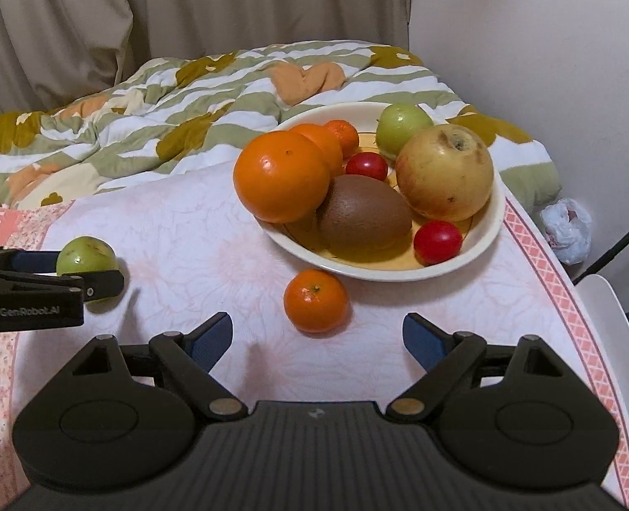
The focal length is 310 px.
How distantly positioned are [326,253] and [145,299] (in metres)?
0.14

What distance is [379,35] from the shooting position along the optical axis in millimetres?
1136

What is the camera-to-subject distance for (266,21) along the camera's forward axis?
1005 millimetres

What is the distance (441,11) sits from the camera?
0.76 m

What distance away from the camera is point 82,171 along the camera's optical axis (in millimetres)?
563

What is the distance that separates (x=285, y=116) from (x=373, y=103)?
0.46 meters

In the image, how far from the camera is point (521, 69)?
56.9cm

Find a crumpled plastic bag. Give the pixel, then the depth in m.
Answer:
(567, 230), 0.535 m

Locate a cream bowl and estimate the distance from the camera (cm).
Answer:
(352, 272), 16.9 cm

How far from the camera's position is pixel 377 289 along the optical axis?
0.20m

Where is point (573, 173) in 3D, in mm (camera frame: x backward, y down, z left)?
(-532, -190, -621)

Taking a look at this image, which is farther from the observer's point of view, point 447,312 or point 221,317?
point 447,312

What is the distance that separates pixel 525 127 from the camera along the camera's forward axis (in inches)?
25.50

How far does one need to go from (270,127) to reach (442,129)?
0.51m

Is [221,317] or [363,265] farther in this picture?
[363,265]

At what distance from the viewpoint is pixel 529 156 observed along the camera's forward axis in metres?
0.41

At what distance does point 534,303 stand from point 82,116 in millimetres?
1166

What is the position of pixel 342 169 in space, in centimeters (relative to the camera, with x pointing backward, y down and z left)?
(-23.5, -6.7, -2.2)

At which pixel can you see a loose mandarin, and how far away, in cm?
(315, 301), 17.1 cm

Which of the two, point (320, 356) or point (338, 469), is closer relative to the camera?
point (338, 469)
